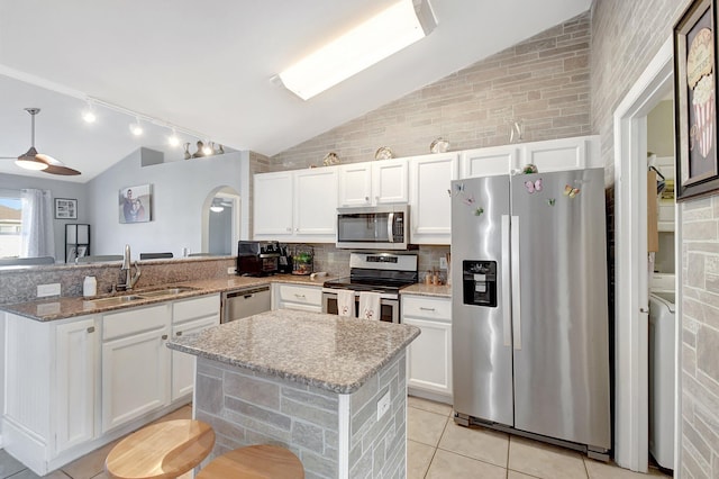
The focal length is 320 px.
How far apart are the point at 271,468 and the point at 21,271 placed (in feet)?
7.78

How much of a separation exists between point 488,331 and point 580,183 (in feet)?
3.72

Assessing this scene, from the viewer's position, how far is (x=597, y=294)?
2.01m

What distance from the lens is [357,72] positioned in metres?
2.93

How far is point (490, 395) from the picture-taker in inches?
89.7

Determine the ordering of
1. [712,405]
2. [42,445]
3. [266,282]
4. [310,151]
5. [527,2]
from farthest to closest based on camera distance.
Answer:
[310,151] → [266,282] → [527,2] → [42,445] → [712,405]

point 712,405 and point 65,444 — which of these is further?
point 65,444

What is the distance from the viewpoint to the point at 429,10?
2330 mm

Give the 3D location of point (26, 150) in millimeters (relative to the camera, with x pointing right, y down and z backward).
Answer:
(-5031, -1349, -4898)

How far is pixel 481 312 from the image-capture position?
2.31 meters

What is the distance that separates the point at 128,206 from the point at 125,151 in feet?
3.13

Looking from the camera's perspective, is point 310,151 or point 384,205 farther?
point 310,151

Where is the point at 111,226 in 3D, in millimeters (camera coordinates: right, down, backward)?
(-4681, -244, -6129)

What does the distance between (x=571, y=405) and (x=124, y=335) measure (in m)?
2.93

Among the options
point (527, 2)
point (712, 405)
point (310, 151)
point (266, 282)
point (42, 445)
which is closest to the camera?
point (712, 405)

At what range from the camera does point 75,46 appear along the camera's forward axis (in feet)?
6.86

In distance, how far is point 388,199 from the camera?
3.25m

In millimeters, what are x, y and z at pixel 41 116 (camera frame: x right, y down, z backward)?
(-4127, -1594, -4203)

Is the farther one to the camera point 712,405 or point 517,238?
point 517,238

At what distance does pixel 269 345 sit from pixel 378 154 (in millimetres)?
2694

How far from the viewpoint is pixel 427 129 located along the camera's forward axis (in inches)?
136

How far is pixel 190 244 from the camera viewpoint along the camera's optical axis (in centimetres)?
489

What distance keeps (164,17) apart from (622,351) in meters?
3.48
